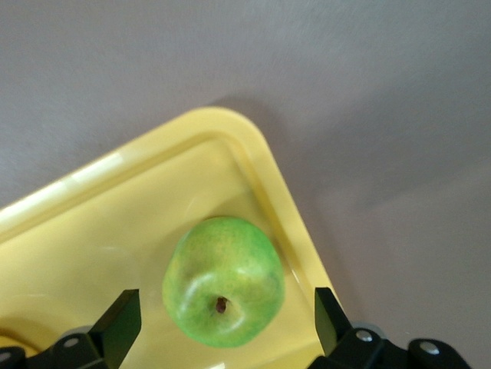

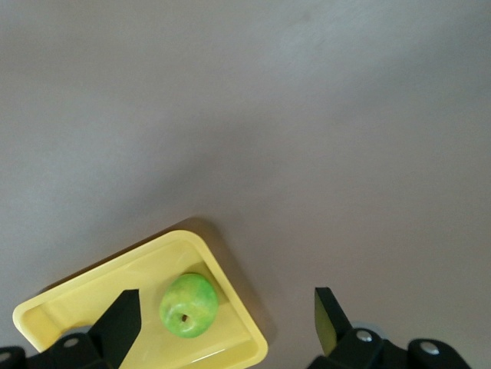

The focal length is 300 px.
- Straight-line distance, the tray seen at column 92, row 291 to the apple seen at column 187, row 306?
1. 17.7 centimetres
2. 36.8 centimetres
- 1
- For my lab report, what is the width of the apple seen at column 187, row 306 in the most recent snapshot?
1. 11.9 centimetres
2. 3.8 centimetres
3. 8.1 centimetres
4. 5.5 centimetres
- 3
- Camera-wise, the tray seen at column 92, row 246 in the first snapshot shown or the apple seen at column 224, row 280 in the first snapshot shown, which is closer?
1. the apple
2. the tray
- 1
